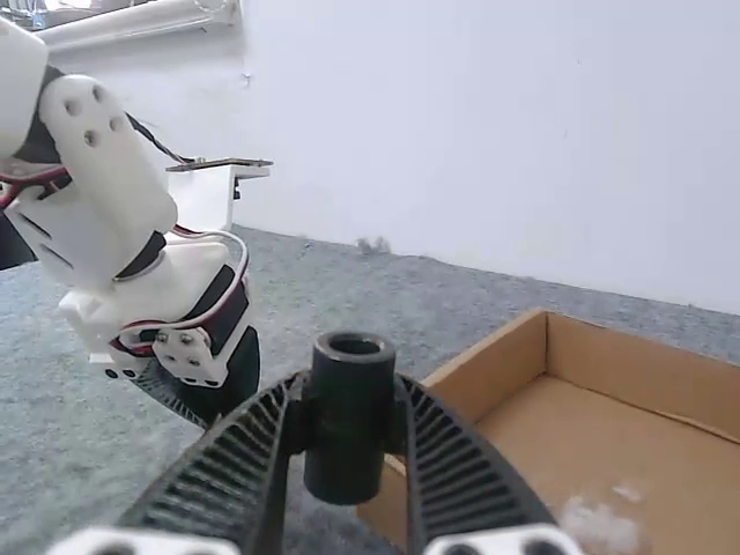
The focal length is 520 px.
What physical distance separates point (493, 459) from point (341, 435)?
0.035m

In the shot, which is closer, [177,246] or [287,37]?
[177,246]

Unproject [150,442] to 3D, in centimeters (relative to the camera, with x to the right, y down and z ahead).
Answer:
(-11.5, 8.2, 26.1)

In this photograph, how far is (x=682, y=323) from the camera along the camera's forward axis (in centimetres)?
35.5

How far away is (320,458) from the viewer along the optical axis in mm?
115

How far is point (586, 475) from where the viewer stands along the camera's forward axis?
22.5 centimetres

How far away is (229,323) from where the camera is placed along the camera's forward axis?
8.09 inches

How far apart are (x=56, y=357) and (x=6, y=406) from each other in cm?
5.5

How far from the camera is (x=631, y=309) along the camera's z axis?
37.8 cm

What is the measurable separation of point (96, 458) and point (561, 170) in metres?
0.358

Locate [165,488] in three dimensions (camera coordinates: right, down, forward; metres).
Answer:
(-0.033, 0.032, 0.080)

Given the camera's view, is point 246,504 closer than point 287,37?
Yes

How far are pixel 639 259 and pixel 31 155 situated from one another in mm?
380

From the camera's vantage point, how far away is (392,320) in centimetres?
37.6

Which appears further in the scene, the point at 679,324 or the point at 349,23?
the point at 349,23

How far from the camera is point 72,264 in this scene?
174 millimetres

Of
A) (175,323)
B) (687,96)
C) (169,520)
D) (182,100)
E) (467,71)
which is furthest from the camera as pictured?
(182,100)

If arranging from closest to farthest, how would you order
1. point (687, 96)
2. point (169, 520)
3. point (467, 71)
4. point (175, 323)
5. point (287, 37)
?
point (169, 520)
point (175, 323)
point (687, 96)
point (467, 71)
point (287, 37)

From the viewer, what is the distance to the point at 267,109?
0.559m

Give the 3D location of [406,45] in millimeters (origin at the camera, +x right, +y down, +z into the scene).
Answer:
(21, -199, 447)

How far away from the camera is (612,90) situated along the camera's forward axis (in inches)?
14.51

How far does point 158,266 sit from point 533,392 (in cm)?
19.8

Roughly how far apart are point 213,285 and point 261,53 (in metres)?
0.420
